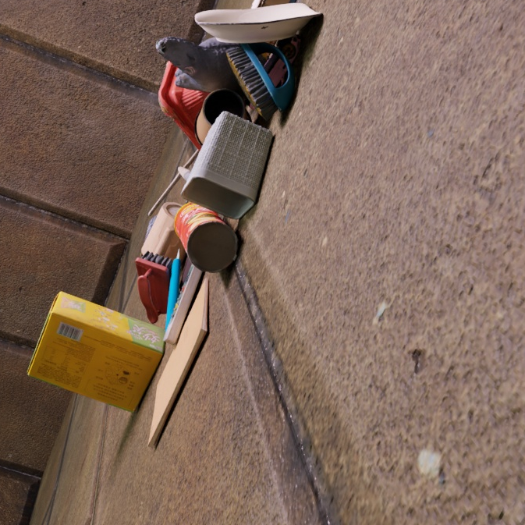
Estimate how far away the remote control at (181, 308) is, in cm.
113.4
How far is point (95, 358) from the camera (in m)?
1.244
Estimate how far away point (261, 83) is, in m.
0.939
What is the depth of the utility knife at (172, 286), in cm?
120.6
